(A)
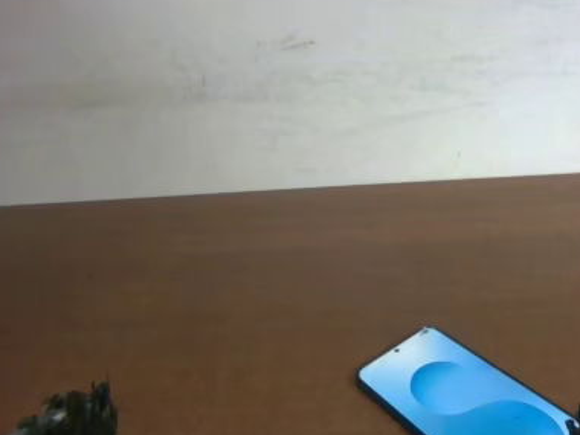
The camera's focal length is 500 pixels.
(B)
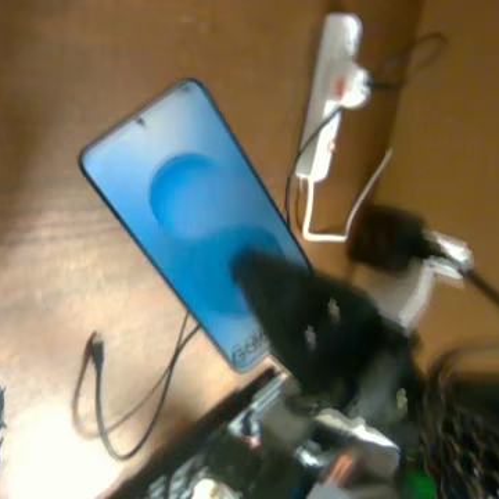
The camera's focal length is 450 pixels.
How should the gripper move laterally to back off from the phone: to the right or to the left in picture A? left
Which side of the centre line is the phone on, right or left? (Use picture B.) left
